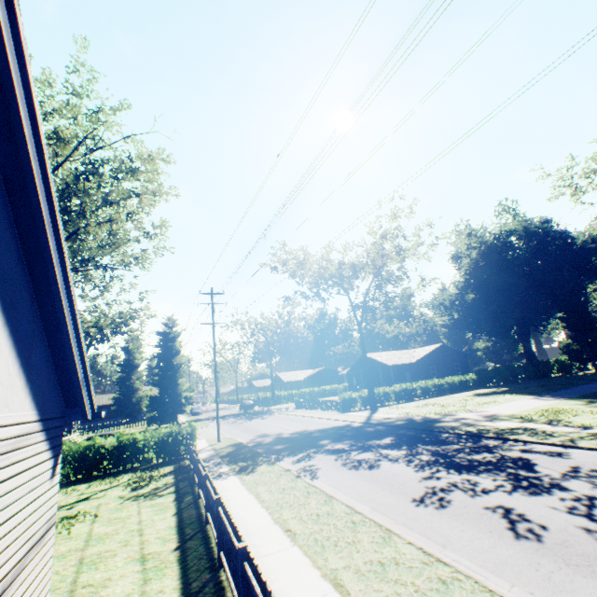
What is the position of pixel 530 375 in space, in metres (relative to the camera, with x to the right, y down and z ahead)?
(32.62, 10.83, 42.00)

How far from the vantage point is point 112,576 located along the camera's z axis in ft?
20.9

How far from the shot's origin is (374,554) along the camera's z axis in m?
5.74

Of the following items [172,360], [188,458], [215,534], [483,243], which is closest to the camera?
[215,534]

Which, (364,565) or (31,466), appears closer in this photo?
(31,466)

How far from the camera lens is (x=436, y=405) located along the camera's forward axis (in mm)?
27594

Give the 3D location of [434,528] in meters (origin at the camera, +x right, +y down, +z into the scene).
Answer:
(3.01, 5.09, 6.61)

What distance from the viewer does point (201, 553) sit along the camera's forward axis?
680 cm

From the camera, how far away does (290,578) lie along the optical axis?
5.35 m

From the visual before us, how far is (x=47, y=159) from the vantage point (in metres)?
3.85

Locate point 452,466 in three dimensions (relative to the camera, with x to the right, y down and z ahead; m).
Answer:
(5.37, 5.86, 10.39)

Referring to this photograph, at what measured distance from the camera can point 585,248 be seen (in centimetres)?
4019

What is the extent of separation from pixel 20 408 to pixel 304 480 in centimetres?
909

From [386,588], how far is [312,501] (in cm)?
422

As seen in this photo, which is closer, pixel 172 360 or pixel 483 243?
pixel 483 243

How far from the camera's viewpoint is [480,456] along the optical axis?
11.1 metres

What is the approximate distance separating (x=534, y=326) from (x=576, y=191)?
2198 centimetres

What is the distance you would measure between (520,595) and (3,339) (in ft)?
26.6

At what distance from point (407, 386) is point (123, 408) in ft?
192

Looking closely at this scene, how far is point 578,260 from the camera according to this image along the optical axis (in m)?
40.8

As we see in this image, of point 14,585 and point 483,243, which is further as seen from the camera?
point 483,243

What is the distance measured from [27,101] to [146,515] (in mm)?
11187

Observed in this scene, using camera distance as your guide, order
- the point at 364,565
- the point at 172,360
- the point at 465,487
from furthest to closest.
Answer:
the point at 172,360 → the point at 465,487 → the point at 364,565
